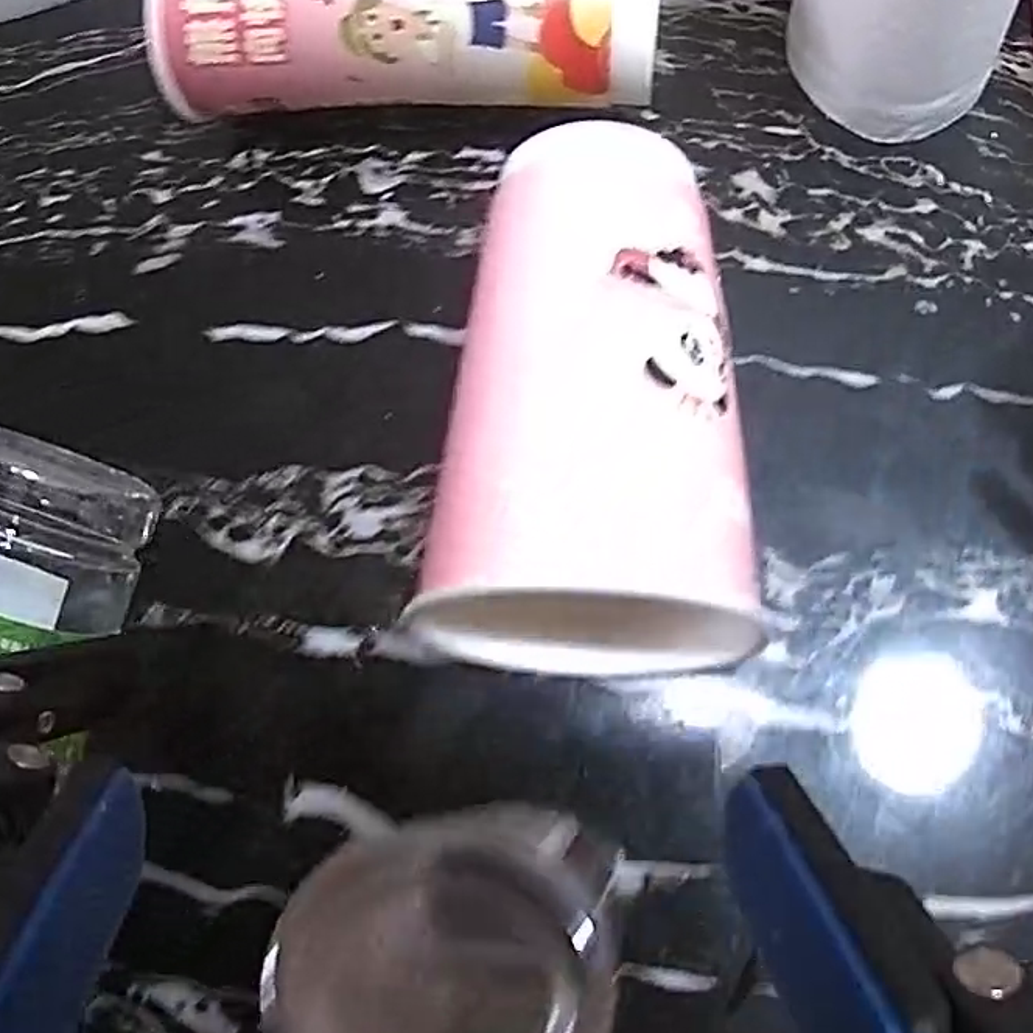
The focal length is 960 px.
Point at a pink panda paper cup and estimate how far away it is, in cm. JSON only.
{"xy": [595, 439], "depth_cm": 20.2}
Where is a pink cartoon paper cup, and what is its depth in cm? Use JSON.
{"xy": [408, 11], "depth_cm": 26.8}
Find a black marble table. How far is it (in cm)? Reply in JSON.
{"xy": [983, 532], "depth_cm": 25.2}
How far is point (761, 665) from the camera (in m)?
0.26
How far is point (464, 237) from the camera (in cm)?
31.3
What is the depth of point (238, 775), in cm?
28.3
